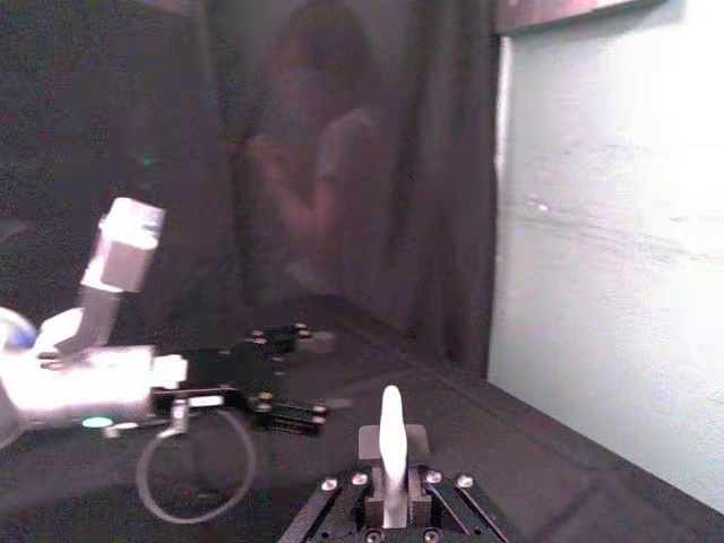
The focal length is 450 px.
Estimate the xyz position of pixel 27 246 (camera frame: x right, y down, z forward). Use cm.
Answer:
(-49.6, -3.9, 65.6)

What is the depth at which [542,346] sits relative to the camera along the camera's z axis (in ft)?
2.788

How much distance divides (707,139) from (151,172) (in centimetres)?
79.3

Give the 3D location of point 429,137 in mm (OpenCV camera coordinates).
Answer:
(126, -250, 826)

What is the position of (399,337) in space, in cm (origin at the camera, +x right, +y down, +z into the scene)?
(6.1, 10.4, 71.1)

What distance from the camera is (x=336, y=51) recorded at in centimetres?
75.3

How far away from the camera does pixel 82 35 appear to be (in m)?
0.609

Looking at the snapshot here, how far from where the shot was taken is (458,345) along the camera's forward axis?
3.059 ft

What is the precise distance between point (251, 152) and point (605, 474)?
0.667 meters

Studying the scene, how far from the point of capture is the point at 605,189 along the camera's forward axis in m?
0.703

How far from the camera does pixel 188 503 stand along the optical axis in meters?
0.384

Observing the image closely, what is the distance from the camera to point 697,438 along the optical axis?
25.66 inches

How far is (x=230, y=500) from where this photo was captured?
0.366 m

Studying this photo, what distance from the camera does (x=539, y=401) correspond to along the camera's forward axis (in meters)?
0.875

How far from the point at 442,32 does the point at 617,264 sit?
0.493m

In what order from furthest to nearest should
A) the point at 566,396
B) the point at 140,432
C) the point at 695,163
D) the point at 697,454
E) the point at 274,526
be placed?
the point at 566,396
the point at 697,454
the point at 695,163
the point at 140,432
the point at 274,526

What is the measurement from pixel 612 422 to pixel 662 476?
100mm

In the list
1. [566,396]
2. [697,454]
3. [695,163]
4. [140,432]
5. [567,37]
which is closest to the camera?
[140,432]

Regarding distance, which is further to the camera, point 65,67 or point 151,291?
point 151,291

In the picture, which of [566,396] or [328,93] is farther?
[566,396]

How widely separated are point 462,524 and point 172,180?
0.713m

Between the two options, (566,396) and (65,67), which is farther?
(566,396)
